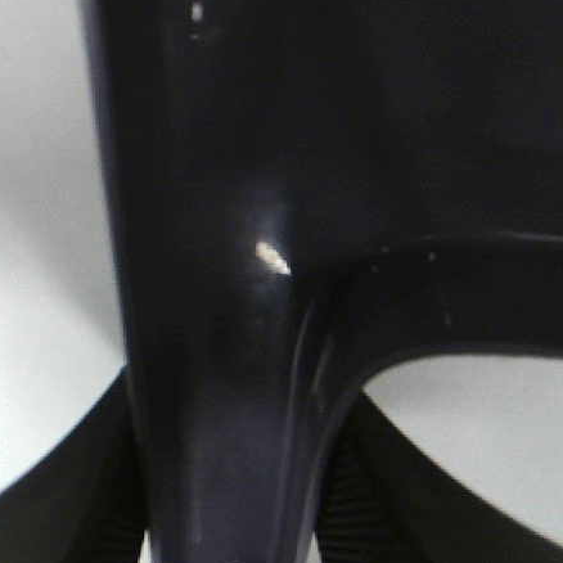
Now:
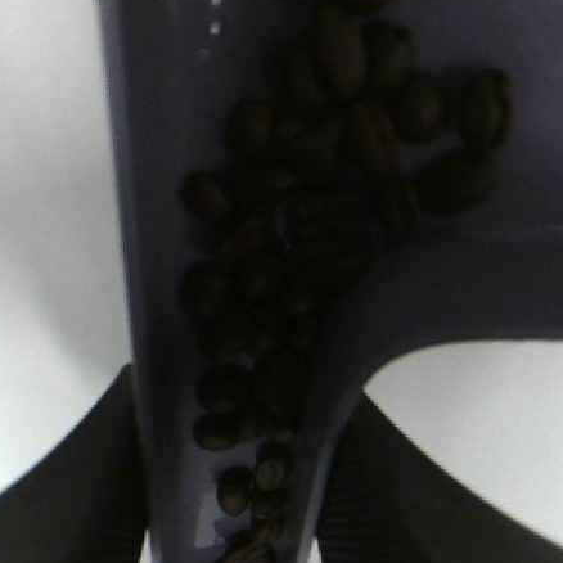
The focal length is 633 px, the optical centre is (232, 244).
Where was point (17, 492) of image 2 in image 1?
on the gripper
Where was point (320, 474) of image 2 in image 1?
on the gripper
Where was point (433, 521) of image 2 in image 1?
on the gripper
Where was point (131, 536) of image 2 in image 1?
on the gripper
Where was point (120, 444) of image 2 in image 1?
on the gripper
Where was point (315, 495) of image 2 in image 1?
on the gripper
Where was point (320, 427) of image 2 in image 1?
on the gripper
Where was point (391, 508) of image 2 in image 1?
on the gripper
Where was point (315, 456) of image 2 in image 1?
on the gripper
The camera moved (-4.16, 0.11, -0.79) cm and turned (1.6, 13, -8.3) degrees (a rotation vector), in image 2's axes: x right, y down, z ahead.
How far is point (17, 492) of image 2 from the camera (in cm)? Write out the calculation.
Same point in image 1: it moves with the camera, so can't triangulate
Estimated depth ≈ 7.6 cm
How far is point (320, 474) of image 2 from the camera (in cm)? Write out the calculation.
Same point in image 1: it moves with the camera, so can't triangulate
Estimated depth ≈ 10.7 cm
